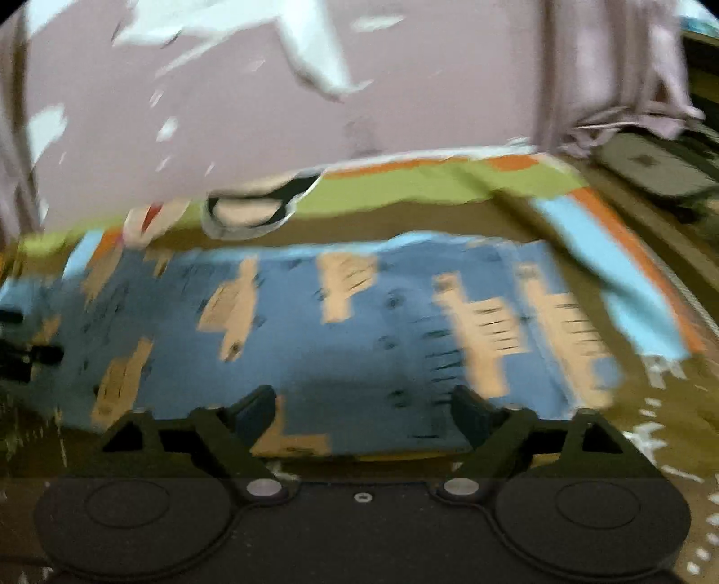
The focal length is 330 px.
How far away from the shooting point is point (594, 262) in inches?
8.56

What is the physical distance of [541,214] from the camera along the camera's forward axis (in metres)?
0.27

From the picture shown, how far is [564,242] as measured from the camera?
0.787 ft

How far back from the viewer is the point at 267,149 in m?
0.46

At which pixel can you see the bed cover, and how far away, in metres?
(427, 184), 0.355 metres

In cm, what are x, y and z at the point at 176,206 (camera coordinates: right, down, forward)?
(-26.3, -14.5, 40.2)

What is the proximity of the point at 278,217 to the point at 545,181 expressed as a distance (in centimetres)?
30.2

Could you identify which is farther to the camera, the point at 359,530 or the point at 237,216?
the point at 237,216

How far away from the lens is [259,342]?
21.7cm

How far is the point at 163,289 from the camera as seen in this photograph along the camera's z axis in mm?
262

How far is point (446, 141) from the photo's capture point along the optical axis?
1.597ft

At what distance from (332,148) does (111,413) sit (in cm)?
45.5

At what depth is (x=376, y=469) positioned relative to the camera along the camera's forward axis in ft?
0.50

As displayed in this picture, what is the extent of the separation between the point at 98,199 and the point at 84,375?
1.378ft

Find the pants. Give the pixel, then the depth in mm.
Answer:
[360,323], 219 mm

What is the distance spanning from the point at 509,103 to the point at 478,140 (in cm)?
9.2

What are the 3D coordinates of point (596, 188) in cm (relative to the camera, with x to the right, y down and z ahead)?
(31.3, -16.5, 35.1)

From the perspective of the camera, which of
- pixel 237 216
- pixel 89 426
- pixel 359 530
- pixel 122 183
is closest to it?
pixel 359 530

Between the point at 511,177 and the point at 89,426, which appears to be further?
the point at 511,177
